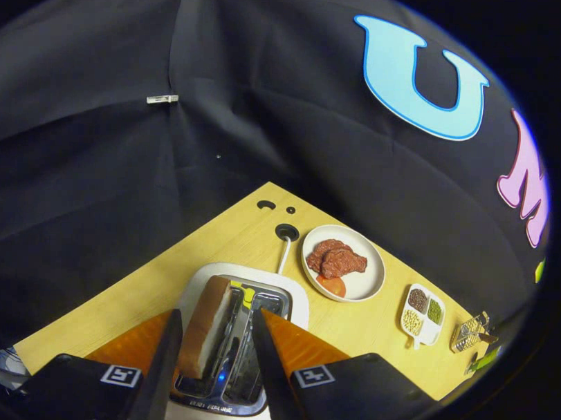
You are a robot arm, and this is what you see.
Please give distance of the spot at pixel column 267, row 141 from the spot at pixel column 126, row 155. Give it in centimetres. Around 43.3 centimetres
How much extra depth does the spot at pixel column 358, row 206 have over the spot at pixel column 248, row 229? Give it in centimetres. Around 9.8 centimetres
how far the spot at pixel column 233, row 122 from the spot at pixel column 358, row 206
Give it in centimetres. Around 46.4 centimetres
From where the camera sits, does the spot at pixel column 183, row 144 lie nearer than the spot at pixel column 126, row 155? No
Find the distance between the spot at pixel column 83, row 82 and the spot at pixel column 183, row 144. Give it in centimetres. Around 44.0 centimetres
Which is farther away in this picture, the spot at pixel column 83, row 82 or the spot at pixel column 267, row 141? The spot at pixel column 267, row 141
